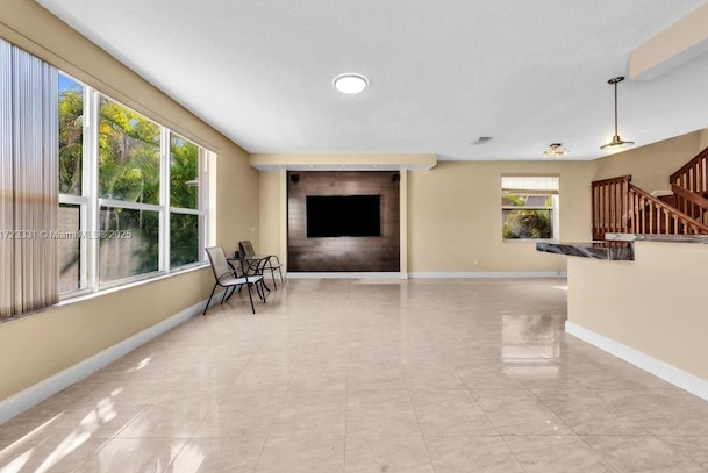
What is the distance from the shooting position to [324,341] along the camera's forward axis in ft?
10.5

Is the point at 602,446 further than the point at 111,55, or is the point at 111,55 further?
the point at 111,55

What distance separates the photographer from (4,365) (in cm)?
187

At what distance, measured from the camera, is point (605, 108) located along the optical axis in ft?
13.2

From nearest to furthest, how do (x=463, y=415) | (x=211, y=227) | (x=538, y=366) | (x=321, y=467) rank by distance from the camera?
(x=321, y=467)
(x=463, y=415)
(x=538, y=366)
(x=211, y=227)

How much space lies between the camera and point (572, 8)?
215 cm

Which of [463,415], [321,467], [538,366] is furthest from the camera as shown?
[538,366]

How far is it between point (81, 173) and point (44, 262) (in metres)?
0.84

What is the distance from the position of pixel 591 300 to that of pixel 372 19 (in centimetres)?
324

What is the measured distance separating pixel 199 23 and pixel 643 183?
8.17m

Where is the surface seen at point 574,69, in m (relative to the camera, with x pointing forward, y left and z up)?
(3.01, -2.13, 1.61)

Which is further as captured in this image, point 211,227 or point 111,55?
point 211,227

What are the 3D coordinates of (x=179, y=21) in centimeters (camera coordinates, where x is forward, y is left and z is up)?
(229, 127, 156)

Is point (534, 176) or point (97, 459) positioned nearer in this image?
point (97, 459)

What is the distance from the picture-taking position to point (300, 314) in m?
4.20

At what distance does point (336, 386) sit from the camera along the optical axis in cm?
226

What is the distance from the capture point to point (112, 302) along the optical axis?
8.99 ft

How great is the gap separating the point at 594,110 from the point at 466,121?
5.23ft

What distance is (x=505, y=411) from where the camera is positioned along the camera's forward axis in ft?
6.28

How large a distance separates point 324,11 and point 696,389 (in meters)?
3.61

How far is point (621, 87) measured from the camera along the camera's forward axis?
342 centimetres

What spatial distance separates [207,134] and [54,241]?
283 cm

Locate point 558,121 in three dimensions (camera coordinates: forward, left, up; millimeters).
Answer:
(4527, -2969, 1668)
